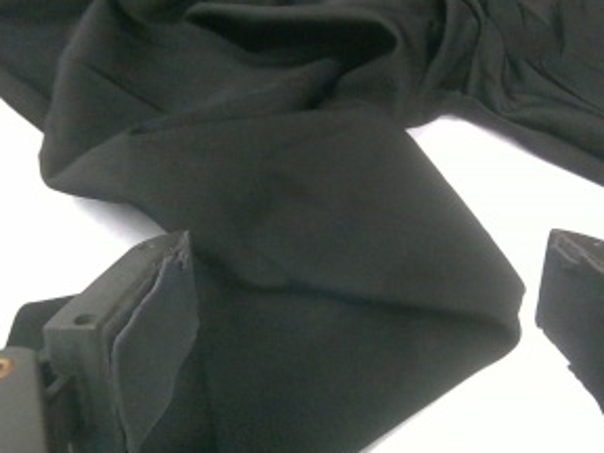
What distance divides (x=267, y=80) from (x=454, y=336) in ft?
0.376

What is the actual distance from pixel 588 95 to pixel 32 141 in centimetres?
22.8

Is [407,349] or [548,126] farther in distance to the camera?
[548,126]

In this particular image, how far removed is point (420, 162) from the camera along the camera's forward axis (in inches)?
6.25

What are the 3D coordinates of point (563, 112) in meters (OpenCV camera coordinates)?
(0.106, -0.047, 0.179)

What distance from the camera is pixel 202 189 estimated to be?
0.428 feet

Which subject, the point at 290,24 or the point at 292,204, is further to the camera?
the point at 290,24

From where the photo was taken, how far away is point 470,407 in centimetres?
12.7

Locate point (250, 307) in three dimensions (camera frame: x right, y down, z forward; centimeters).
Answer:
(-1.4, 2.2, 12.4)

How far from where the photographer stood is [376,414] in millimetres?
112

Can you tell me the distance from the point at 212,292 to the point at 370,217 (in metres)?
0.054

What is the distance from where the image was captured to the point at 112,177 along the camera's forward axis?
12.6 centimetres

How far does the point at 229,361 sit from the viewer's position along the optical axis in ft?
0.371

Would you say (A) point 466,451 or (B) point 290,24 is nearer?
(A) point 466,451

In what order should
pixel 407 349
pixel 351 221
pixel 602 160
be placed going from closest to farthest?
pixel 407 349 → pixel 351 221 → pixel 602 160

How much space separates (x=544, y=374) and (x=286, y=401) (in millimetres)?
81

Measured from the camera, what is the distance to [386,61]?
17.5 cm

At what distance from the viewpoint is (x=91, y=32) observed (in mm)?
171

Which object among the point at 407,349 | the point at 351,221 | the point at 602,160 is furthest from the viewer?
the point at 602,160

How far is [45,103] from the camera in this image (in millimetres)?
167

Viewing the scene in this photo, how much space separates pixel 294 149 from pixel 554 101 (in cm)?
11.9

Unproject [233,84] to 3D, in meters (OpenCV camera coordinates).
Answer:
(-0.026, -0.054, 0.174)

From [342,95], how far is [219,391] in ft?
0.395
